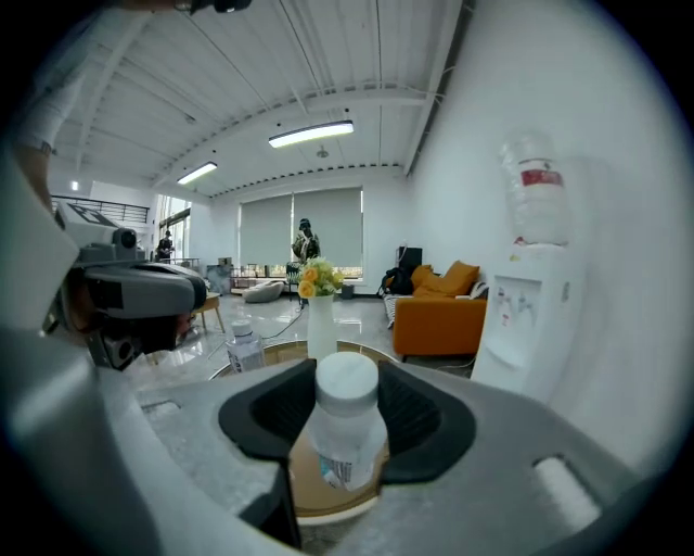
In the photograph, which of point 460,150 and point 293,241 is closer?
point 460,150

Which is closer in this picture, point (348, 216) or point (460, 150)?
point (460, 150)

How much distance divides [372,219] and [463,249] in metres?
2.488

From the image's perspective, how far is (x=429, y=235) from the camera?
2290mm

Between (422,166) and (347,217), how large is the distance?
1.927 meters

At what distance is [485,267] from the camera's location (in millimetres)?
1013

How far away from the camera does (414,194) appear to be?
3034 millimetres

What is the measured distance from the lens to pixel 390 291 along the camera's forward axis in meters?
2.212

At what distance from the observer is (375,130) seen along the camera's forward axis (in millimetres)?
2136

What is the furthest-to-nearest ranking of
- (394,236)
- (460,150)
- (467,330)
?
(394,236)
(460,150)
(467,330)

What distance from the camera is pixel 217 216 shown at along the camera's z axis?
12.837 feet

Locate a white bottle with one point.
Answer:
[345, 418]

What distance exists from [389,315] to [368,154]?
320.9 cm

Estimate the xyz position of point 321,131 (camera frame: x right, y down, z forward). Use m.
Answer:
(-0.357, -1.964, 1.738)

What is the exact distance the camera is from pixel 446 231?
1704mm

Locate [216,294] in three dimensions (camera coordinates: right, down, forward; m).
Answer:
(-1.522, 0.188, 1.581)

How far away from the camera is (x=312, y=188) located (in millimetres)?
3642

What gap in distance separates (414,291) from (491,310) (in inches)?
56.78
